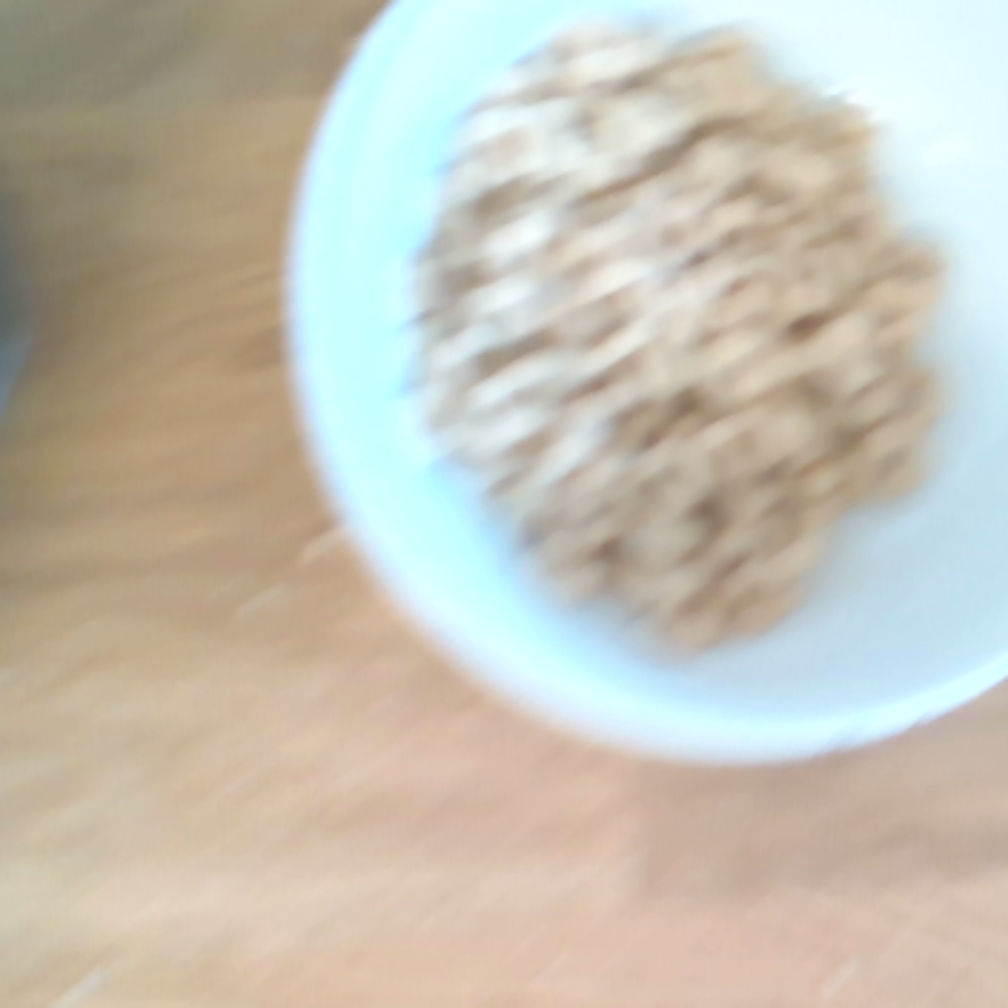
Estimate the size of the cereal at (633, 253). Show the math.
Actual size ~ 10.2 cm
Endpoints: (501, 86), (841, 518)
Size in pixels = sqrt((841 - 501)**2 + (518 - 86)**2) = 550 px
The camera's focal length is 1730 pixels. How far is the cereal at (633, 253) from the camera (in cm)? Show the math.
Distance = focal length * actual size / size in pixels = 1730 * 10.2 / 550 = 32.1 cm
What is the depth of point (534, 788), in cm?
31.7
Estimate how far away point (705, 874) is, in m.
0.318
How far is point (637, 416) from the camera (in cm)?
31.7
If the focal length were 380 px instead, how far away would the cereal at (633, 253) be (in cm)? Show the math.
Distance = focal length * actual size / size in pixels = 380 * 10.2 / 550 = 7.0 cm
